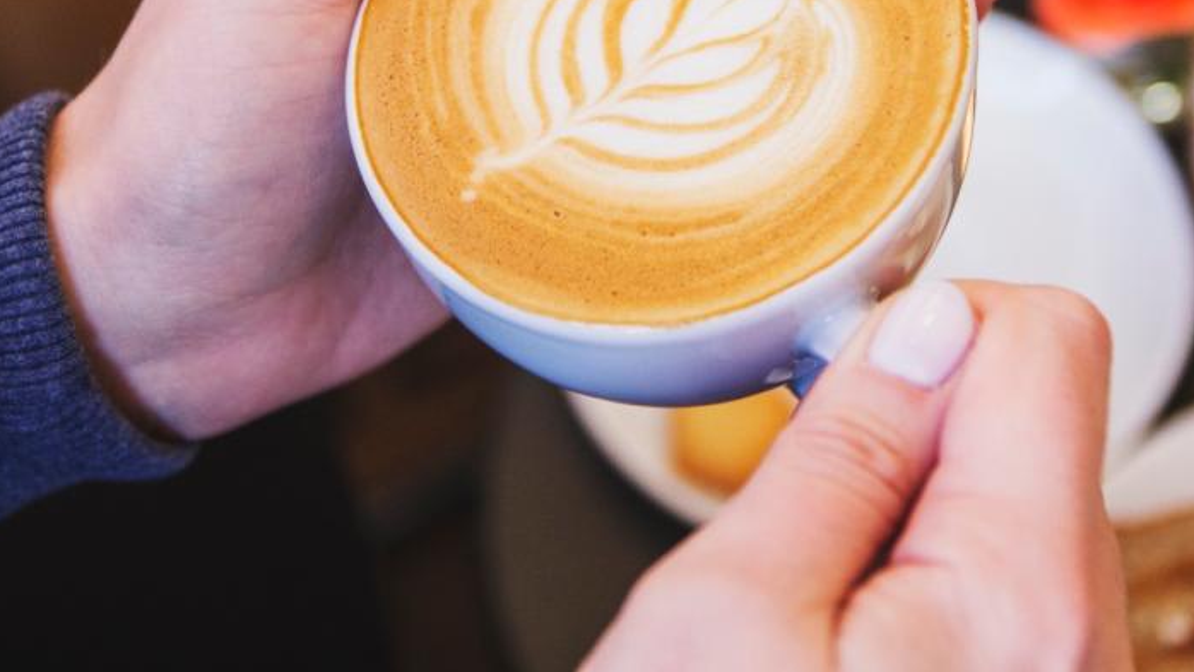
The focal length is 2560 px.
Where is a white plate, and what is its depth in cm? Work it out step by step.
Location: (1030, 231)
Edges: (630, 476), (1169, 158)
Size in the image = √((1169 − 630)² + (476 − 158)²) = 626 px
True size ≈ 13.4 cm
Depth = focal length × true size / size in the image = 2560 × 13.4 / 626 = 54.8 cm
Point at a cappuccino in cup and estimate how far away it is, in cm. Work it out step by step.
Location: (666, 64)
Edges: (354, 127), (972, 11)
Size in the image = √((972 − 354)² + (127 − 11)²) = 629 px
True size ≈ 10.0 cm
Depth = focal length × true size / size in the image = 2560 × 10.0 / 629 = 40.7 cm
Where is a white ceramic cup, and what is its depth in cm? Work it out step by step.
Location: (724, 336)
Edges: (466, 325), (941, 236)
Size in the image = √((941 − 466)² + (325 − 236)²) = 483 px
True size ≈ 7.3 cm
Depth = focal length × true size / size in the image = 2560 × 7.3 / 483 = 38.7 cm
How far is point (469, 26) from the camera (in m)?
0.42
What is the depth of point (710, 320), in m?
0.38
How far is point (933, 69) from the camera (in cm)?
39.7
